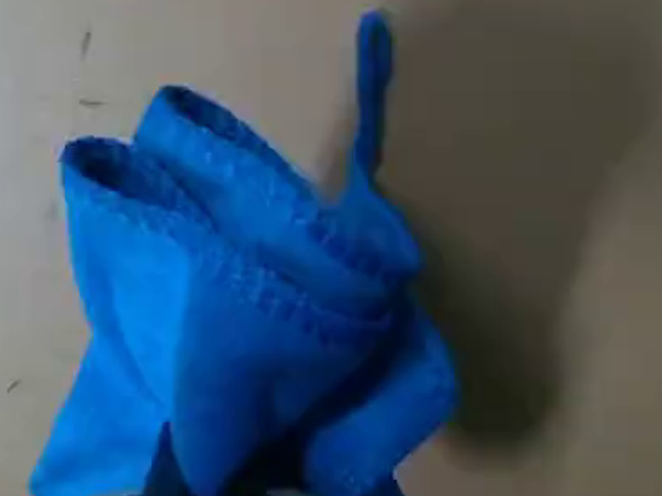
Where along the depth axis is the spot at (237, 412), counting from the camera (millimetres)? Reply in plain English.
From where the picture was taken, the spot at (237, 412) is about 127 millimeters away.
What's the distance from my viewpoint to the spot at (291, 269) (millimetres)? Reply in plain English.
The spot at (291, 269) has a depth from the camera of 132 millimeters.
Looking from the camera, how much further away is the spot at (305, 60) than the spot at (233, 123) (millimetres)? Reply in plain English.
The depth offset of the spot at (305, 60) relative to the spot at (233, 123) is 72 millimeters.
